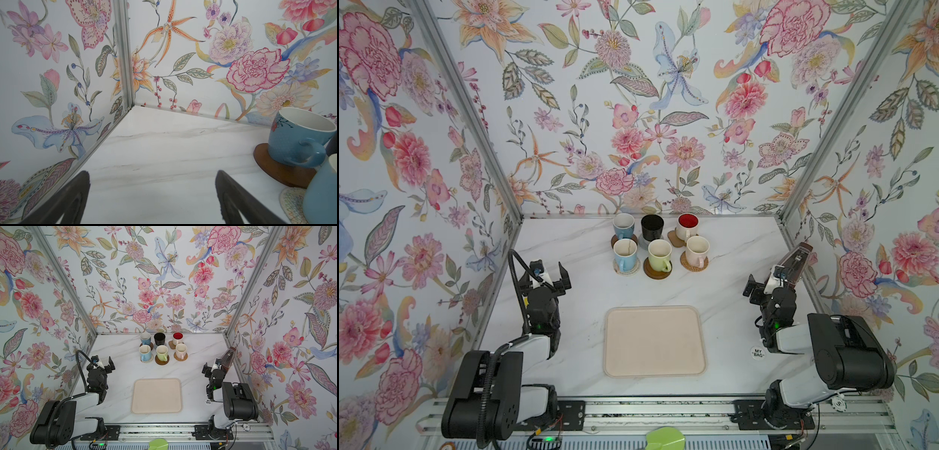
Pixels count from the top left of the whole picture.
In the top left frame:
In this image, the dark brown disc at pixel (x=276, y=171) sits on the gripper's right.
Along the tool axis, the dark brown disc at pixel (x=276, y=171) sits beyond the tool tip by 13 cm.
